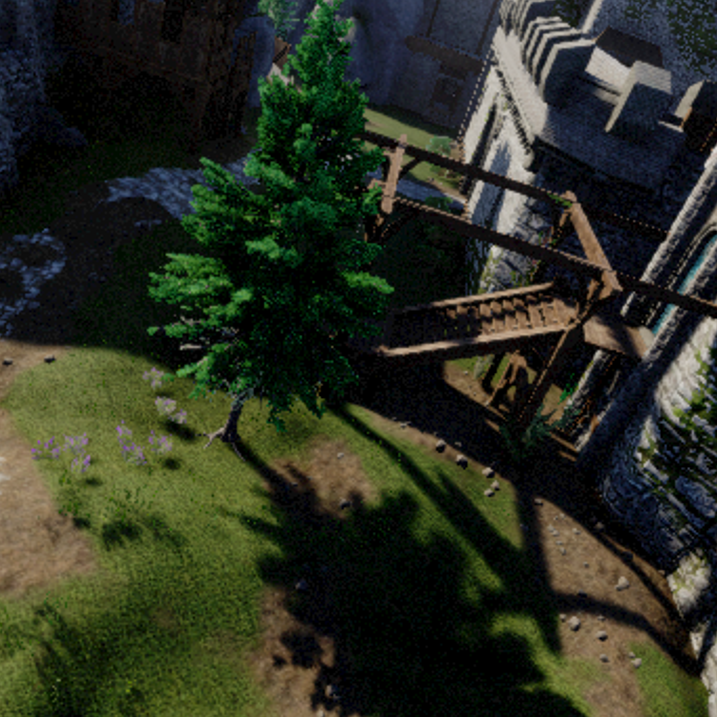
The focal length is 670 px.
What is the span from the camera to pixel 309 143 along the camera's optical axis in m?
12.8

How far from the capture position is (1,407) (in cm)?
1790

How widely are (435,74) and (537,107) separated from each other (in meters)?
38.3

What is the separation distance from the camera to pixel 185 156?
29191 millimetres

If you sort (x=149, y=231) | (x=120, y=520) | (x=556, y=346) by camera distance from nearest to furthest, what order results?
(x=120, y=520) → (x=556, y=346) → (x=149, y=231)

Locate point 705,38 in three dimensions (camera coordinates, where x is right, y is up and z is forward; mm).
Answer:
(26437, 24095, 53222)

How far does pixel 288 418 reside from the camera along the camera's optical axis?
1965cm

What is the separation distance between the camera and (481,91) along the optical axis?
56.7 m

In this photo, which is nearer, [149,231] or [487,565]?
[487,565]

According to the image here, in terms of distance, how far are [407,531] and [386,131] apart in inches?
1789

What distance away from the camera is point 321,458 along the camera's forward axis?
1895 centimetres

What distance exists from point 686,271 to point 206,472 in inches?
624

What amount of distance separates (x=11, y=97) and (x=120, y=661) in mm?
20495

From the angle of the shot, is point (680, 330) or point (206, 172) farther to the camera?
point (680, 330)

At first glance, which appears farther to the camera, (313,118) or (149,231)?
(149,231)

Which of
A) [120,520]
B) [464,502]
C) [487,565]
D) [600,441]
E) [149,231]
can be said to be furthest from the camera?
[149,231]

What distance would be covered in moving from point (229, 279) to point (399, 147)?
9.47 metres

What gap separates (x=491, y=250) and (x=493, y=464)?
13.5 metres

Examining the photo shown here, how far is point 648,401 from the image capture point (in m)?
20.6

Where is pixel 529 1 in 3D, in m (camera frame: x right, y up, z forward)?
(9.19, 19.01, 37.70)

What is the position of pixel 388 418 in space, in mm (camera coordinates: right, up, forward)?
(967, -1957, 21145)

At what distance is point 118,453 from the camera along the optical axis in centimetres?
1731

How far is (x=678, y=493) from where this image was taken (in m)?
19.2
